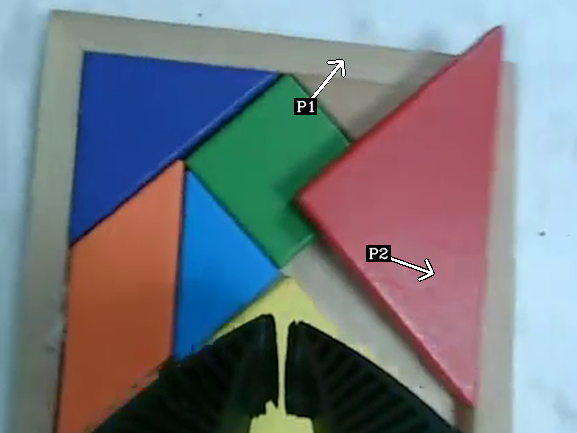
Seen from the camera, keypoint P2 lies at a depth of 16 centimeters.
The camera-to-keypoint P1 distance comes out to 16 centimeters.
